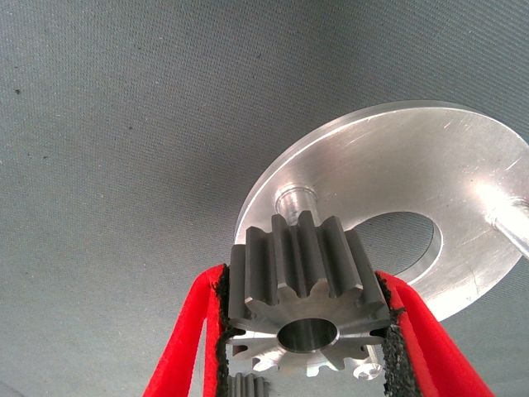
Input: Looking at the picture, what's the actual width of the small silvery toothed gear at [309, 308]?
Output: around 36 mm
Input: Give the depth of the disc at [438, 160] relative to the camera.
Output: around 117 mm
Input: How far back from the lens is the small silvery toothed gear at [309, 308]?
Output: around 75 mm
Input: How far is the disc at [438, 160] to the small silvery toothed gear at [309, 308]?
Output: around 78 mm
